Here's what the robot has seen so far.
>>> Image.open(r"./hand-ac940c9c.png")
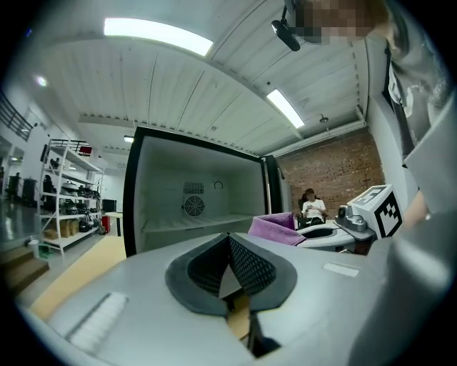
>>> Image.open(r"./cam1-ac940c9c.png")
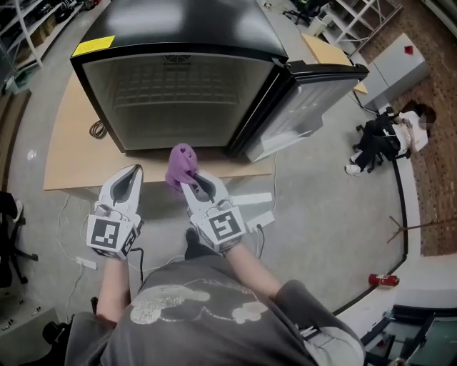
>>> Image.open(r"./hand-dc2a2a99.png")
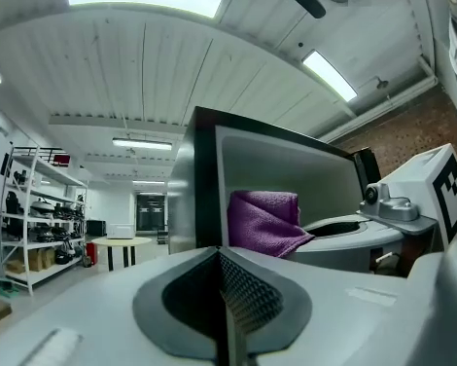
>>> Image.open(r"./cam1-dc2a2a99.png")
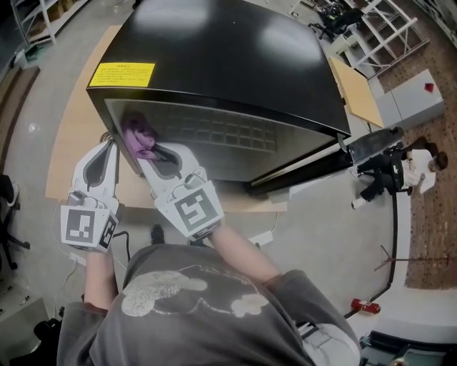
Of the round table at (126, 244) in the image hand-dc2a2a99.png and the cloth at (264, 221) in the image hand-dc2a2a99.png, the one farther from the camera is the round table.
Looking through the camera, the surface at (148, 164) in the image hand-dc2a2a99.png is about 145.7 inches away.
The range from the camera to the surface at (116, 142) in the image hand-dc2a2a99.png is 84.7 inches.
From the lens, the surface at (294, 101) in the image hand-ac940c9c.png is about 63.2 inches away.
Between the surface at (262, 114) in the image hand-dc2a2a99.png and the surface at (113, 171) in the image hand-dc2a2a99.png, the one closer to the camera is the surface at (262, 114) in the image hand-dc2a2a99.png.
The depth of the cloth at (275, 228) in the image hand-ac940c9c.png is 5.7 inches.
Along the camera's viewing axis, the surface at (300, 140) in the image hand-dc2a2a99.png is 8.2 inches out.
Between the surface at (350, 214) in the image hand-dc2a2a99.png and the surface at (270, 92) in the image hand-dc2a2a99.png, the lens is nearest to the surface at (350, 214) in the image hand-dc2a2a99.png.
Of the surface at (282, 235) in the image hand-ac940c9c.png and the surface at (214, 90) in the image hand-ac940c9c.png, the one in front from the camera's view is the surface at (282, 235) in the image hand-ac940c9c.png.
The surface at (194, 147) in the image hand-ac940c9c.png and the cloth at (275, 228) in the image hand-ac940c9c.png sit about 9.7 inches from each other.
